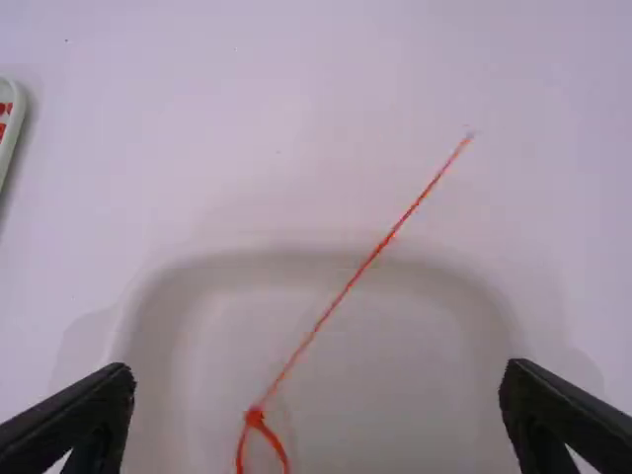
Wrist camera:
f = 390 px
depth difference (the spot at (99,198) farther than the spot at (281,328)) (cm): 4.1
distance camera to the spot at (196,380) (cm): 20.5
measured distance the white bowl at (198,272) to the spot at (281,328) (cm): 5.3
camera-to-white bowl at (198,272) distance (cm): 20.1
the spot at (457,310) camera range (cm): 19.5
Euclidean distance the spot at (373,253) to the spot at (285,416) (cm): 9.4
